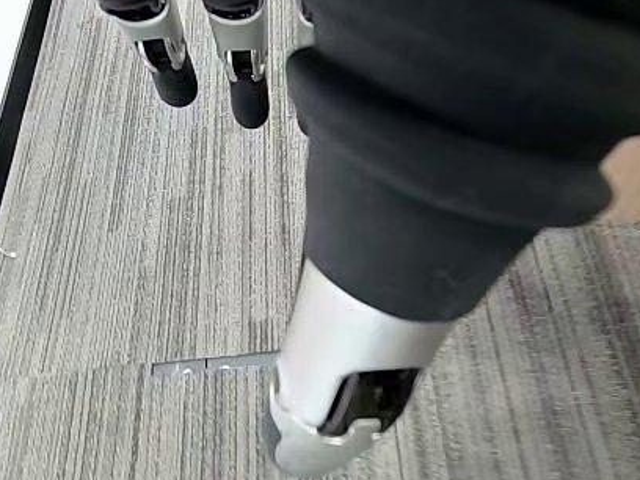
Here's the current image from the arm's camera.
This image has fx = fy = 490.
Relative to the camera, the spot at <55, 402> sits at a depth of sixty-two centimetres.
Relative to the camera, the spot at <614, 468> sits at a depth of forty-six centimetres.
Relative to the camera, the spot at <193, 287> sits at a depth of sixty-four centimetres.
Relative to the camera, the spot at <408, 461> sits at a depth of fifty centimetres.
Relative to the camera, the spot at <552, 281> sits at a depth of fifty-four centimetres.
